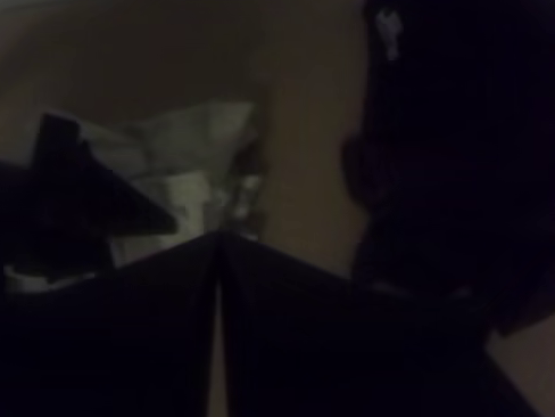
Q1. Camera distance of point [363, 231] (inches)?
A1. 12.3 in

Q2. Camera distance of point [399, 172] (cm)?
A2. 24.3 cm

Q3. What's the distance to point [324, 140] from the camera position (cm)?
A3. 35.4 cm

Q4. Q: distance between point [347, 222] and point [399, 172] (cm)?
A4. 8.6 cm

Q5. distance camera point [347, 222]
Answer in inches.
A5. 12.6 in

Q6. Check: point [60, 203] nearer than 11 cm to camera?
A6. no

